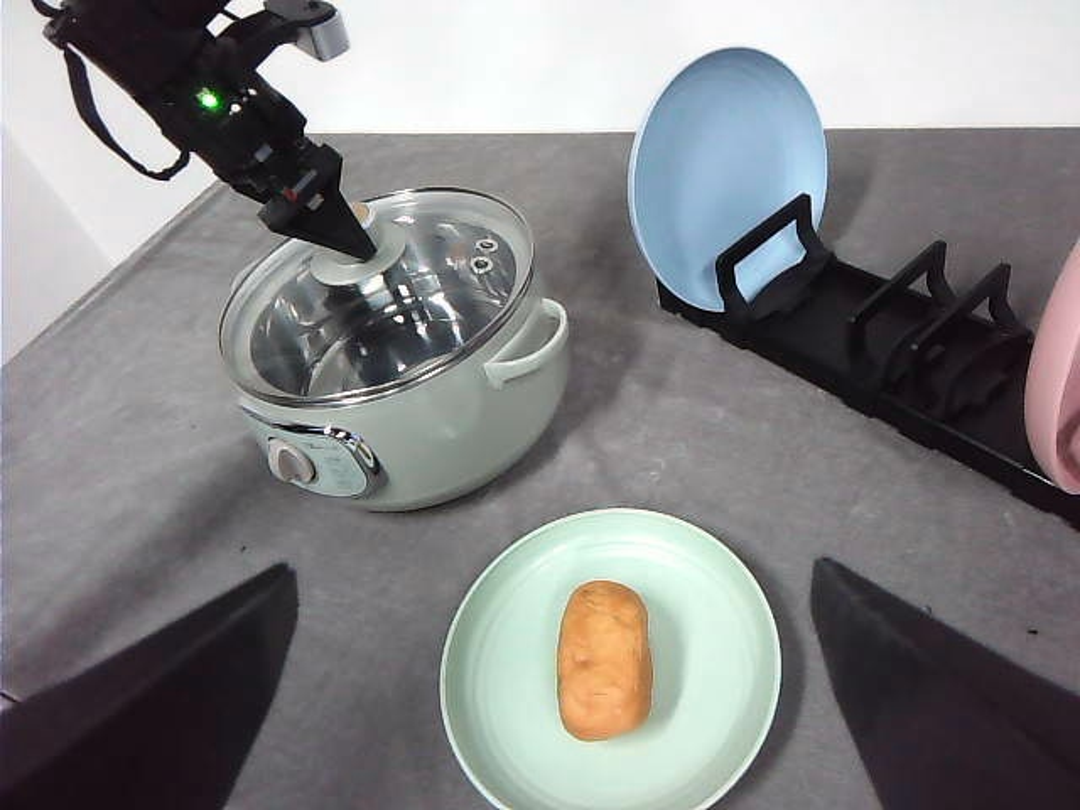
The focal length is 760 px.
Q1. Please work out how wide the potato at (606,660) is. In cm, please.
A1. The potato at (606,660): about 5.1 cm.

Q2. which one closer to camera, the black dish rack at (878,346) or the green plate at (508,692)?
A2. I'd say the green plate.

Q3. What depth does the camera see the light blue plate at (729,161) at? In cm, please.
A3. Approximately 62.9 cm.

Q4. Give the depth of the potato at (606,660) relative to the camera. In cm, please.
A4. 41.4 cm from the camera.

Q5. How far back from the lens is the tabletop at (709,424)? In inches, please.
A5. Around 22.9 in.

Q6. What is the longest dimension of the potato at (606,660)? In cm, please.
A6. I'd say 8.7 cm.

